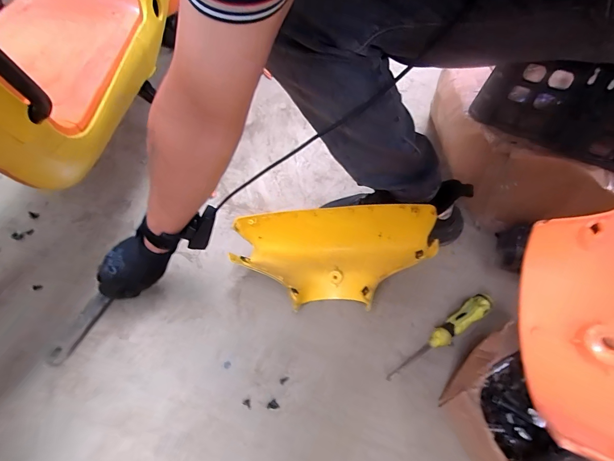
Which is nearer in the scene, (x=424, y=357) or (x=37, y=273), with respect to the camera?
(x=424, y=357)

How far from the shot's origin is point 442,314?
1.734 ft

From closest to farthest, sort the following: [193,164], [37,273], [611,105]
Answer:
[193,164] → [611,105] → [37,273]

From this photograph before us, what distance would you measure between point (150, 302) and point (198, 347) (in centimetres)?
12.6

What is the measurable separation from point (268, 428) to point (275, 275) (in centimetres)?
20.8

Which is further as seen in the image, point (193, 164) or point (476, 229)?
point (476, 229)

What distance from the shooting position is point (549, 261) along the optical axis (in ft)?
0.626

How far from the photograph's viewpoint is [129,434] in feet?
1.461

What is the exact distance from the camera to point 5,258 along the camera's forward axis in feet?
2.077

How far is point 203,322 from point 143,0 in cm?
65.7

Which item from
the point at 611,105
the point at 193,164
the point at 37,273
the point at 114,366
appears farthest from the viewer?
the point at 37,273

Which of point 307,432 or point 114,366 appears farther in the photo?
point 114,366

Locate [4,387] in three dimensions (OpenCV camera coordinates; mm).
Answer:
(-457, 238, 491)

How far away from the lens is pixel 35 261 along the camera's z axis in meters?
0.631

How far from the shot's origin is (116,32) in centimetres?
61.9

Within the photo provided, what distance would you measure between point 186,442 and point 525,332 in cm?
44.1

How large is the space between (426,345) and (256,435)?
0.897ft

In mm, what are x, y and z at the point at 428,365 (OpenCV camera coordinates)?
(176, 196, 472)

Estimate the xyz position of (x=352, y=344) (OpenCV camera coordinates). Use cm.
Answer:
(7.0, 17.5, 49.9)

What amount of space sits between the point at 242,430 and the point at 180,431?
0.086 meters

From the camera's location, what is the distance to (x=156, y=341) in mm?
521

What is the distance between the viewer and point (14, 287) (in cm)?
59.1

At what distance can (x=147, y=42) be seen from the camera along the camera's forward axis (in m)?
0.690
